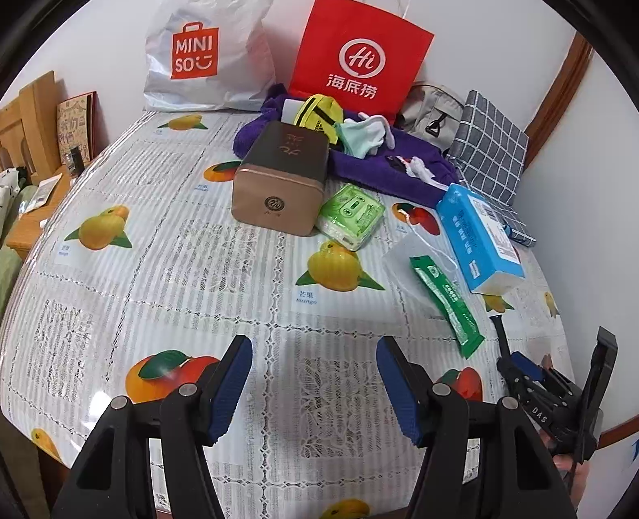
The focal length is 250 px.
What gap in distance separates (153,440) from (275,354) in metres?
0.115

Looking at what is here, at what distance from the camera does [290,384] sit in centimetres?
16.3

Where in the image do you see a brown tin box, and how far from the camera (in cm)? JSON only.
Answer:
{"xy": [282, 177], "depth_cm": 20.1}

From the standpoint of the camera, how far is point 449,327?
0.237m

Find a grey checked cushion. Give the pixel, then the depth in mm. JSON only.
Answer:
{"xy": [488, 144], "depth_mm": 420}

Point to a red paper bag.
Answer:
(359, 50)

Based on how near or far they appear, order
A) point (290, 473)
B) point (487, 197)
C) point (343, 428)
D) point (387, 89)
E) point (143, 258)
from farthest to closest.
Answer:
point (487, 197)
point (387, 89)
point (143, 258)
point (343, 428)
point (290, 473)

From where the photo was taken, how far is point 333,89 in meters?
0.405

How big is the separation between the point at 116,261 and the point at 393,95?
52.4cm

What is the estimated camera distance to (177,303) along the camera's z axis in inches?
6.77

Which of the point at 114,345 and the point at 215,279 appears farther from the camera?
the point at 215,279

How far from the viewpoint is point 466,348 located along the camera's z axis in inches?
8.35

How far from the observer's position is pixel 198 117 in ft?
1.135

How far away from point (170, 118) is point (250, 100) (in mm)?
147

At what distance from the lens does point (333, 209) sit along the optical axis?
0.252m

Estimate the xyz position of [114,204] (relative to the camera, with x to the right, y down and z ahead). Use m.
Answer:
(-0.226, -0.066, 0.205)

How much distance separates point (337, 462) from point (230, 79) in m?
0.503

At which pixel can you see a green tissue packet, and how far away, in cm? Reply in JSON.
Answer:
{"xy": [351, 215], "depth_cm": 25.2}

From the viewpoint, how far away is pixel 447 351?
219mm

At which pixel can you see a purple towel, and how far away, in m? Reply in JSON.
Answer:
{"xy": [372, 164], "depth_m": 0.315}

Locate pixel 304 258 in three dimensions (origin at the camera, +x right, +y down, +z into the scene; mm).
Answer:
(-14, -1, 236)

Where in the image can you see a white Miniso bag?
[204,54]

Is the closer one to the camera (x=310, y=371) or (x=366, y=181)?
(x=310, y=371)
